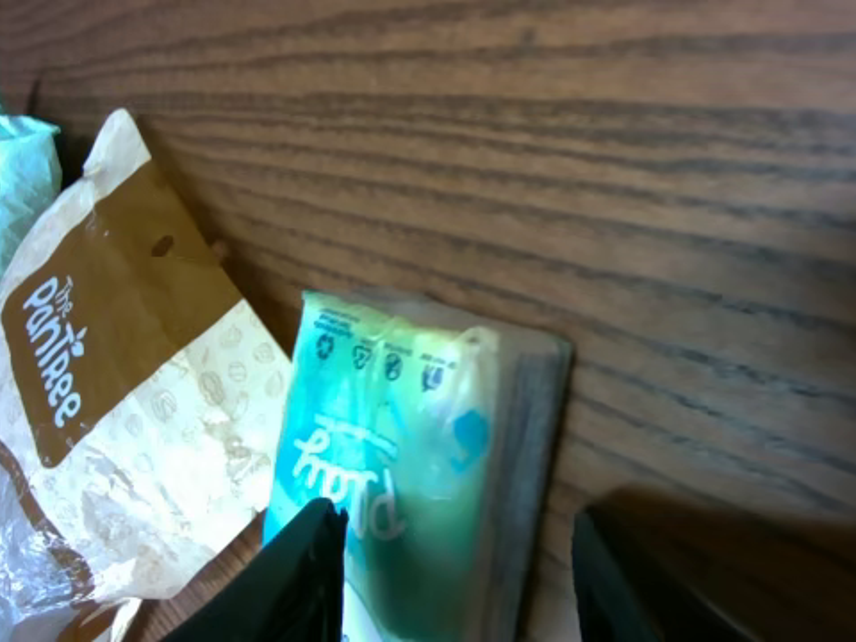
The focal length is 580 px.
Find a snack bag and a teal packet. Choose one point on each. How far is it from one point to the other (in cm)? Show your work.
Snack bag: pixel (129, 368), depth ~ 14.6 cm
Teal packet: pixel (427, 391), depth ~ 9.4 cm
Difference in the image plane ~ 8.0 cm
Depth difference = 14.6 - 9.4 = 5.2 cm
Straight-line distance = sqrt(difference in the image plane**2 + depth difference**2) = sqrt(8.0**2 + 5.2**2) = 9.5 cm
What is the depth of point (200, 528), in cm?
13.8
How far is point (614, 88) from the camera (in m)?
0.11
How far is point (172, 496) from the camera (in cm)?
13.9
